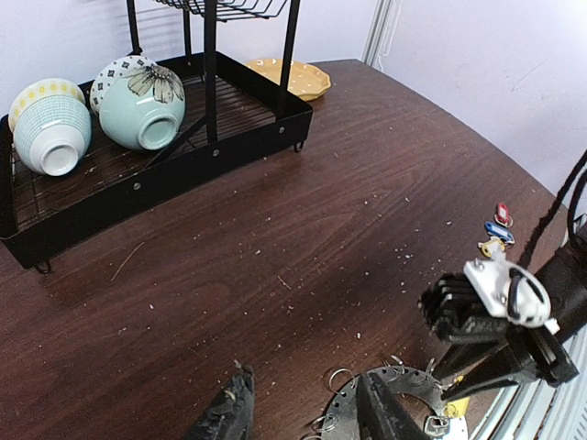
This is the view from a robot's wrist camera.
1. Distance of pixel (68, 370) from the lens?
199mm
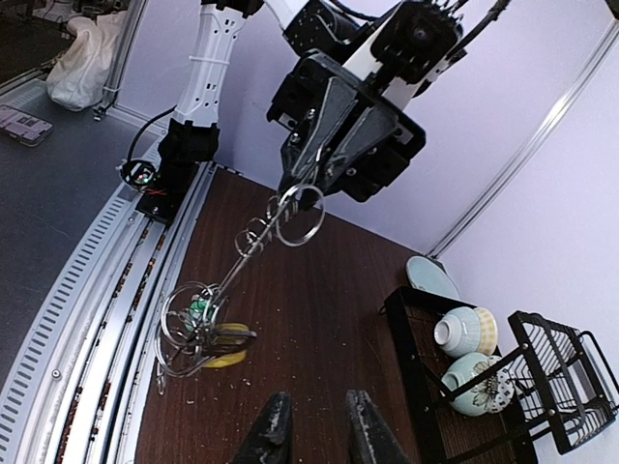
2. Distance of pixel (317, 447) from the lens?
367mm
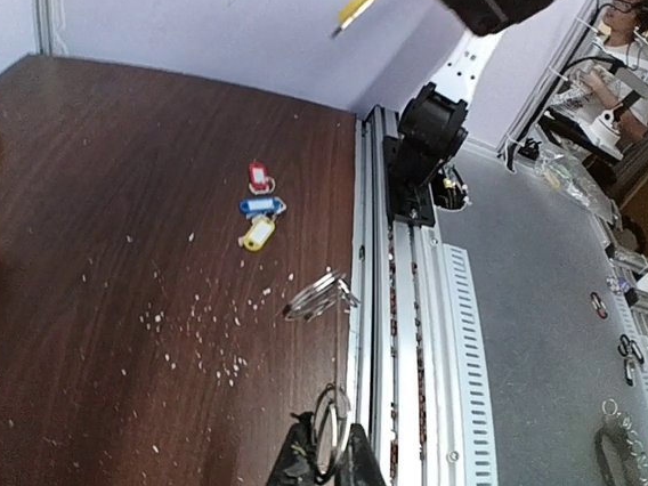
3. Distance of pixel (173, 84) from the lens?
591mm
